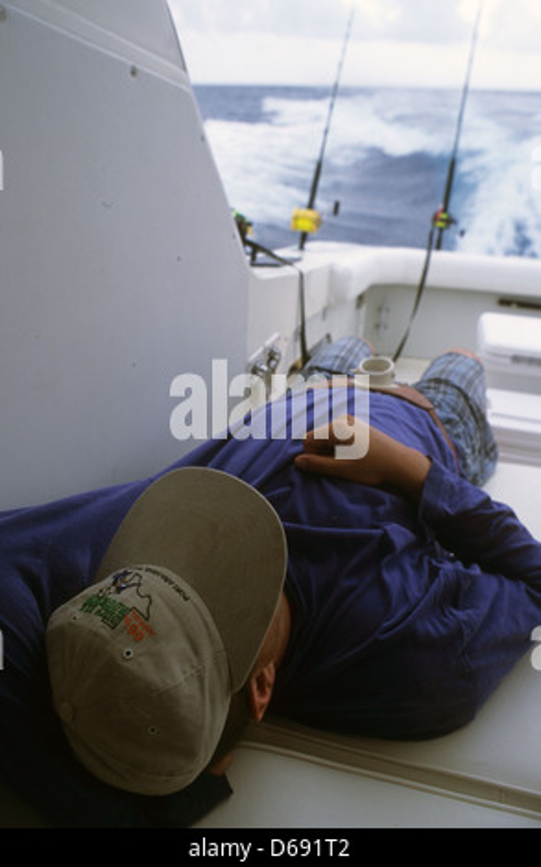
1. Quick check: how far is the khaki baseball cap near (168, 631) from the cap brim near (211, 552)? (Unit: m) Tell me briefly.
0.091 meters
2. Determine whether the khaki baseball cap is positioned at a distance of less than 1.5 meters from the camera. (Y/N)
Y
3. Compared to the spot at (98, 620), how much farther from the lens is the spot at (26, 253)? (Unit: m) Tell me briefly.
Just about 0.129 meters.
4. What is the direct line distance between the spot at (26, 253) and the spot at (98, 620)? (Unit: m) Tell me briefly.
About 0.356 meters apart.
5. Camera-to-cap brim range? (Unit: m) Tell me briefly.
Estimated at 0.757 meters.
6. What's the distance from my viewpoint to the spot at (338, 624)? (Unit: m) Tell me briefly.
Approximately 0.817 meters.
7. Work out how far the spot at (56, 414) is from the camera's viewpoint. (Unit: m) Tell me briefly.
0.878 meters, roughly.
